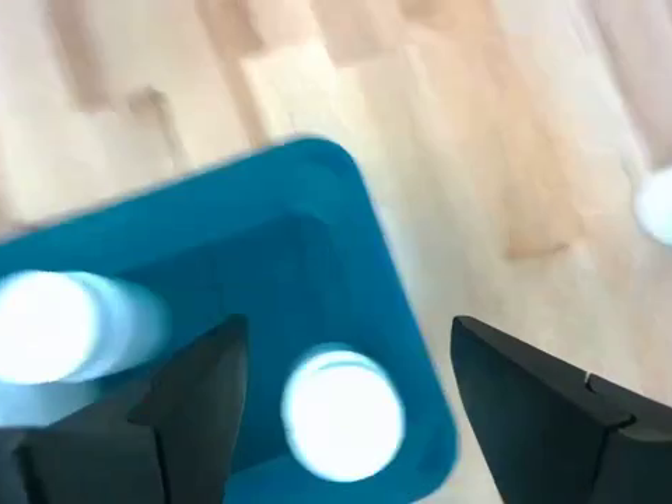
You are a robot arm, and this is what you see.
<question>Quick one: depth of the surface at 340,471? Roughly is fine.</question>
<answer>15 cm</answer>
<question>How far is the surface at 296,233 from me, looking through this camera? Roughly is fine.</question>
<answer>22 cm</answer>
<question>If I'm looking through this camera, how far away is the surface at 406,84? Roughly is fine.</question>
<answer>24 cm</answer>
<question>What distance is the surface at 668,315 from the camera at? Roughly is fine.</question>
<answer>24 cm</answer>
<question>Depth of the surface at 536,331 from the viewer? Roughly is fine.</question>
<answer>23 cm</answer>
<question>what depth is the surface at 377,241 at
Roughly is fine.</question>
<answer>16 cm</answer>
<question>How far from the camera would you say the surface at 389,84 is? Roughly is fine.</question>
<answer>24 cm</answer>
